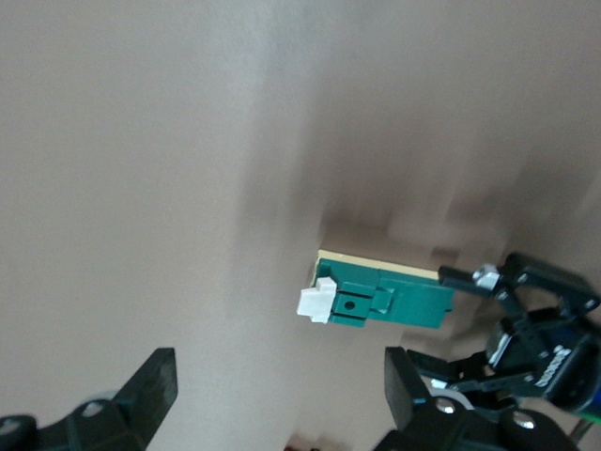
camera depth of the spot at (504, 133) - 11.2 inches.
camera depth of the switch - 12.0 inches.
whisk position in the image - Not in the image.
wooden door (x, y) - Not in the image.
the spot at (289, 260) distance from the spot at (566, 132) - 9.8 inches.
